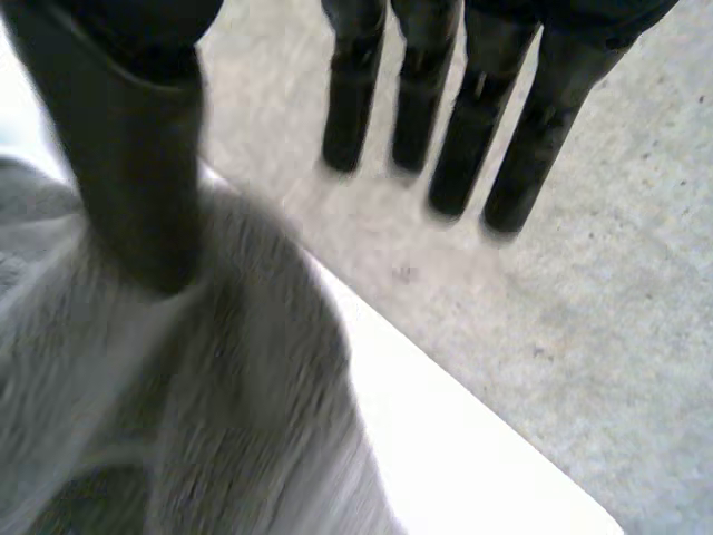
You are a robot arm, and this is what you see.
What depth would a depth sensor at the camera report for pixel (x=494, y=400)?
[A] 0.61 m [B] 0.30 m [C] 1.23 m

A

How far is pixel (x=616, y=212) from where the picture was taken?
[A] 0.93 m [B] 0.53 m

B

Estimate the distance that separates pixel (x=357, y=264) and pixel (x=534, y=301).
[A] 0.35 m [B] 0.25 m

B

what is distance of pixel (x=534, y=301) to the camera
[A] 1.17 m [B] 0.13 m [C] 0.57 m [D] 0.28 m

C

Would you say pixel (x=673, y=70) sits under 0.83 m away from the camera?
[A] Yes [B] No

A

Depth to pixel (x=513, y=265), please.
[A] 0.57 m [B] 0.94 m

A

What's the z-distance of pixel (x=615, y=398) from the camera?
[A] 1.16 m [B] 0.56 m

B

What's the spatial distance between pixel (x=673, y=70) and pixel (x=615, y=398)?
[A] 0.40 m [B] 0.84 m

A

